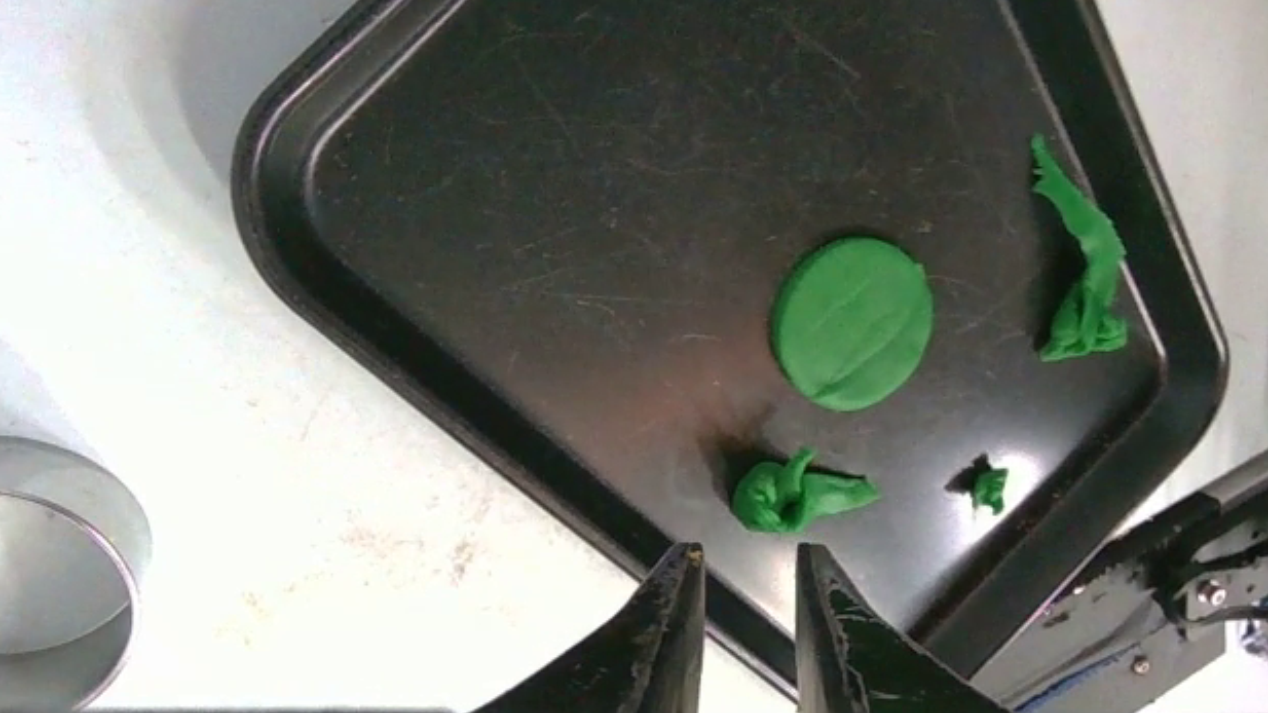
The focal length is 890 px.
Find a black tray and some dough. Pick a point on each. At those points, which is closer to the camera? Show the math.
Black tray: at (557, 153), depth ~ 25.5 cm
Dough: at (853, 311), depth ~ 31.6 cm
Depths: 25.5 < 31.6
Answer: black tray
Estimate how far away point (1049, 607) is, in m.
0.441
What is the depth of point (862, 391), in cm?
33.1
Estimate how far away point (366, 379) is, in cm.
25.7
